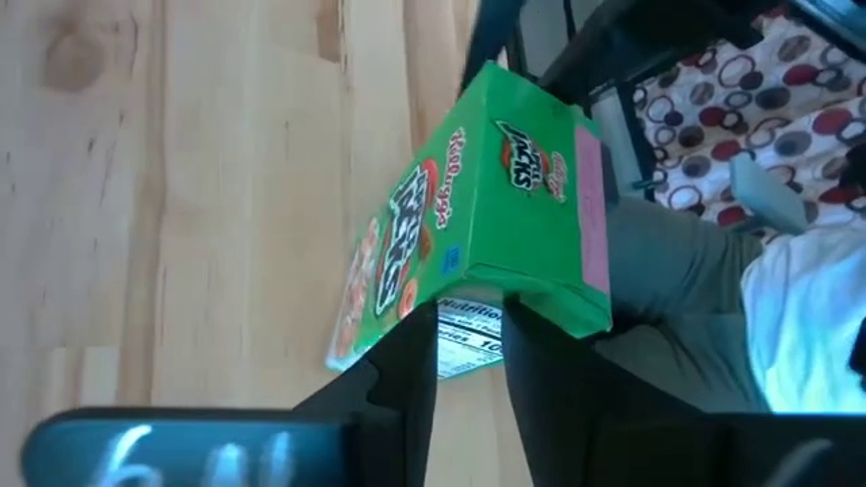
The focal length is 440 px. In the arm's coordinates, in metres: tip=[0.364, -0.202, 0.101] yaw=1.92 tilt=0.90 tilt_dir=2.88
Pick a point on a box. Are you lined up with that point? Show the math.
Box: pixel (485, 232)
Going straight down, the gripper lands at: (464, 326)
Offset right in the image ≈ -0.007 m, ignoring height (the point only appears right of the landing spot because of the viewpoint)
Offset up in the image ≈ 0.019 m
Image right, in the arm's axes = (cos(yaw), sin(yaw)) = (cos(1.92), sin(1.92)) = (-0.342, 0.940)
Image up, in the arm's axes = (-sin(yaw), cos(yaw)) = (-0.940, -0.342)
Move = offset right × image right + offset up × image up = -0.007 × (-0.342, 0.940) + 0.019 × (-0.940, -0.342) = (-0.015, -0.013) m
Target = tip + move = (0.364, -0.202) + (-0.015, -0.013) = (0.349, -0.215) m
Distance to move = √((-0.015)² + (-0.013)²) = 0.01985 m
Lined up (within 0.02 m)? 0.01985 < 0.02, so yes
